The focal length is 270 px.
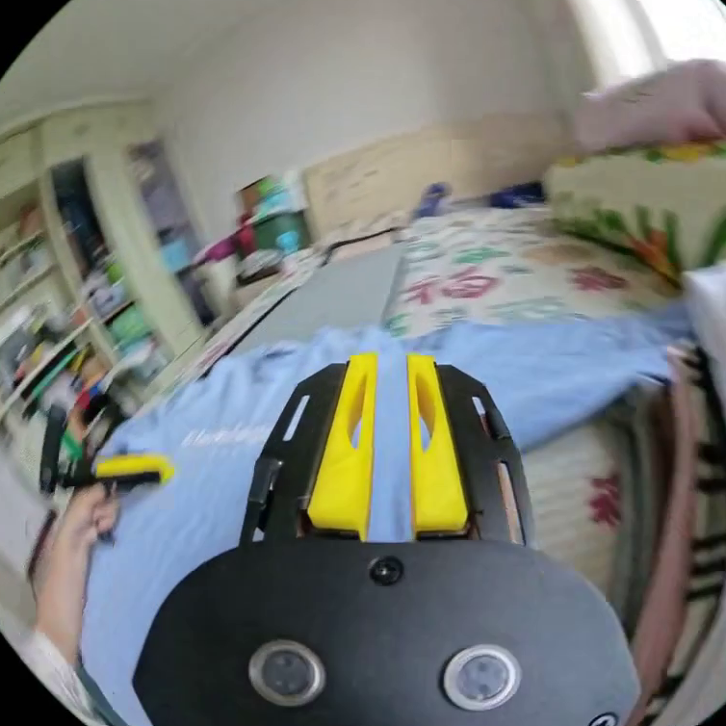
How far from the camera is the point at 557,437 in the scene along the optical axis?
0.267 meters

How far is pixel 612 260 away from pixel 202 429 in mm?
1144

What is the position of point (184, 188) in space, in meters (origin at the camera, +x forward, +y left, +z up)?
(2.475, 2.161, 2.027)

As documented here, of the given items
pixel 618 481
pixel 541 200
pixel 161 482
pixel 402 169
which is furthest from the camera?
pixel 402 169

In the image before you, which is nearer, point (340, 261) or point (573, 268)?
point (573, 268)

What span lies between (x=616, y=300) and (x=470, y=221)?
120.7cm

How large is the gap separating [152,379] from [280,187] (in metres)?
2.342

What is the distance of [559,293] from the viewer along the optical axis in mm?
503

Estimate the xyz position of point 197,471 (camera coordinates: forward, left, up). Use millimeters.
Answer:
(425, 302, -192)

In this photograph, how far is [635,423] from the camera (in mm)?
206

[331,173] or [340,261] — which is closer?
[340,261]

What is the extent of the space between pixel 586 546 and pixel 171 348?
3.487 meters

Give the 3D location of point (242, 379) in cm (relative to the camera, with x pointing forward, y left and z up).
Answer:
(62.7, 29.2, -4.0)

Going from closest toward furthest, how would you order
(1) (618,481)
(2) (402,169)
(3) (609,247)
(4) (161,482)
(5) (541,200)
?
(1) (618,481), (4) (161,482), (3) (609,247), (5) (541,200), (2) (402,169)

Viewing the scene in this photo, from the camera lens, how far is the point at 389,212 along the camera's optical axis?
6.862 feet

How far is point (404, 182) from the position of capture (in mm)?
1996

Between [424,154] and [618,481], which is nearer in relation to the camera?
[618,481]

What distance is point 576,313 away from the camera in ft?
1.400

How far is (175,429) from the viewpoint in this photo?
56.9cm

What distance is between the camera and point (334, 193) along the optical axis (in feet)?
7.216

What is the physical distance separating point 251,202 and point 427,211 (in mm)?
1796

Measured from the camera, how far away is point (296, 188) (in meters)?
2.256

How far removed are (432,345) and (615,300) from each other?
41.7 centimetres
